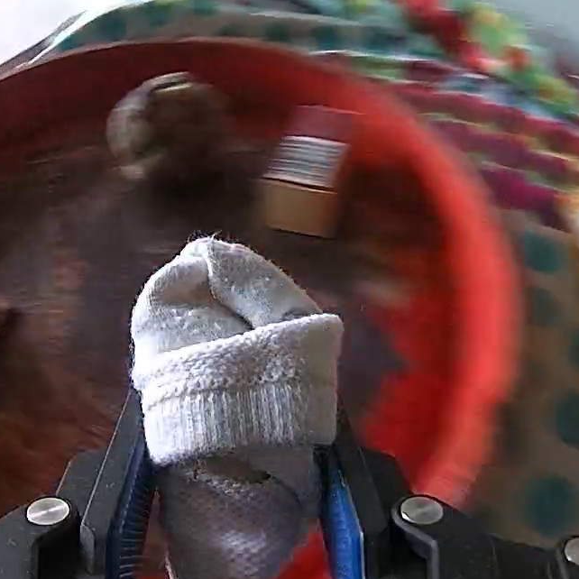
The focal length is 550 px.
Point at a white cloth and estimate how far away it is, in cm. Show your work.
Pixel: (234, 367)
Edges: (143, 415), (335, 415)
Apparent size = 335 - 143 = 192 px
Physical size ≈ 3.4 cm
Depth = focal length × physical size / apparent size = 550 × 3.4 / 192 = 9.7 cm
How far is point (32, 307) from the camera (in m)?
0.236
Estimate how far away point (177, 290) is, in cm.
11.2
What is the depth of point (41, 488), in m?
0.181
